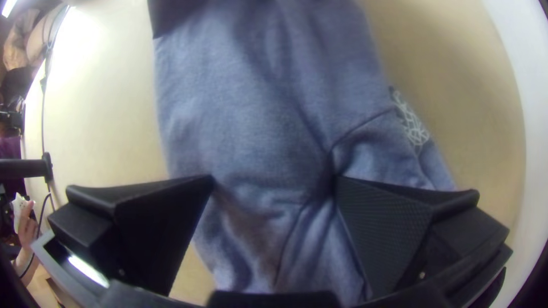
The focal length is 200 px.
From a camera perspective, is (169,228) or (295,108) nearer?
(169,228)

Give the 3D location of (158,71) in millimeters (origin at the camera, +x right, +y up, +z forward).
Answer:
(-70, 36, 99)

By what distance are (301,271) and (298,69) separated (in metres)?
0.12

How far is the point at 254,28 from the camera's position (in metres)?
0.10

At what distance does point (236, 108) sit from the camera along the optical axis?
9.7 centimetres

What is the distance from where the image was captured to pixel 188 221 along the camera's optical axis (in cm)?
7.6

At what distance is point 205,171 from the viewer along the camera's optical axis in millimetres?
97

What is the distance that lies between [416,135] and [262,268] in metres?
0.12

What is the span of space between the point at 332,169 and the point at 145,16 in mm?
158

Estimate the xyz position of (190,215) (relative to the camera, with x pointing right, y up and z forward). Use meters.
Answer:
(-0.038, -0.039, 0.078)

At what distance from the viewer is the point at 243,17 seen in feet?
0.35

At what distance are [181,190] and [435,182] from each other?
0.449 ft

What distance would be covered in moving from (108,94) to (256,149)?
115mm

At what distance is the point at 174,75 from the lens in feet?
0.33

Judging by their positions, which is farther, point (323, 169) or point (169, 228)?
point (323, 169)

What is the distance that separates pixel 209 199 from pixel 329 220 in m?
0.07

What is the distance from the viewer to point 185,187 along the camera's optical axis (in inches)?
2.91

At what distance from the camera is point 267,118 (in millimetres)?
95

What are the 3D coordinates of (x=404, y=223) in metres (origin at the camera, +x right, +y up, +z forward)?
(0.042, -0.030, 0.048)

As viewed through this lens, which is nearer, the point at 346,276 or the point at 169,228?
the point at 169,228

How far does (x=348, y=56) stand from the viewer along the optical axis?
0.10 meters
